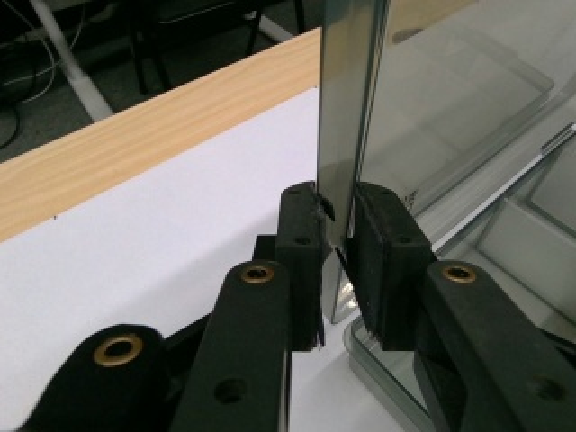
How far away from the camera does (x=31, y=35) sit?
1.578m

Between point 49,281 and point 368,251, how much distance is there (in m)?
0.189

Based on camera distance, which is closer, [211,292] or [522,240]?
[522,240]

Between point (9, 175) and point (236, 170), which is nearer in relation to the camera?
point (236, 170)

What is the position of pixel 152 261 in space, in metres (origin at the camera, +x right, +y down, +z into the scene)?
(-0.073, 0.025, 0.214)

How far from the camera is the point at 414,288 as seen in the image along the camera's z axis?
0.257ft

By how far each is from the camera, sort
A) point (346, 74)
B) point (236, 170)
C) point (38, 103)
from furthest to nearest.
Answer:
point (38, 103)
point (236, 170)
point (346, 74)

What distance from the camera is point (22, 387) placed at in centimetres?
17.8

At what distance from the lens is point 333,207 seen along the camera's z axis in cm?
10.3

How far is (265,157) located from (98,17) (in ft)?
6.038

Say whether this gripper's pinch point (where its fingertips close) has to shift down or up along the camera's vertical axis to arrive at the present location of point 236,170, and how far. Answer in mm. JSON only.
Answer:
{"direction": "up", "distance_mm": 31}

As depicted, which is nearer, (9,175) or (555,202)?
(555,202)

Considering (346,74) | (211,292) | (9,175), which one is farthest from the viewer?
(9,175)

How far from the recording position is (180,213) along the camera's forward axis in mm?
234

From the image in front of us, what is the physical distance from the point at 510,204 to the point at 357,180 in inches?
4.31

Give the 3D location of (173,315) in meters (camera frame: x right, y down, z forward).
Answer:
(-0.055, 0.049, 0.194)

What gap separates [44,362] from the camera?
18.4 cm

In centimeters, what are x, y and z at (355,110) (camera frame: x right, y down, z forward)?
(1.5, -2.3, 8.5)

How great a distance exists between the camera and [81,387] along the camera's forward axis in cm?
5.4

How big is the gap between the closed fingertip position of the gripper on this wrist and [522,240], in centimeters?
11.4

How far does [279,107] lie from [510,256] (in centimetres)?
18.4

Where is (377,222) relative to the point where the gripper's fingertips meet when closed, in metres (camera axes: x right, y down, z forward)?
(0.004, -0.001, -0.025)

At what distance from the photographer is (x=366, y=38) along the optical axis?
0.241ft

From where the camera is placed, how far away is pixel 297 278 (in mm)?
82

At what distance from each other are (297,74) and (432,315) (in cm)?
31.9

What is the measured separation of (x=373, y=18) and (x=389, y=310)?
0.189ft

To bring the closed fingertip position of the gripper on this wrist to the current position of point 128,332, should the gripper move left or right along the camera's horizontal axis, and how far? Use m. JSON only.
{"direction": "left", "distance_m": 0.041}
